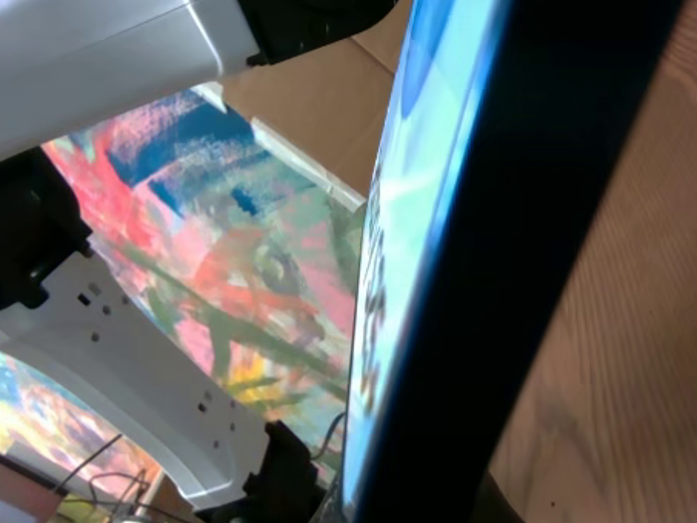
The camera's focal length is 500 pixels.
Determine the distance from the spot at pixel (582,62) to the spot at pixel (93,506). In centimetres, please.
182.6 cm
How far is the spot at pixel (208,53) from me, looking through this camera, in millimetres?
182 mm
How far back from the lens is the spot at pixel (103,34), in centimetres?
18.4 cm
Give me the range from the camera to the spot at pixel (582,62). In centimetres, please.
3.1 cm
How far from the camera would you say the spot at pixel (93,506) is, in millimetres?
1522 mm
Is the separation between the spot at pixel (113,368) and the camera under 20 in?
yes
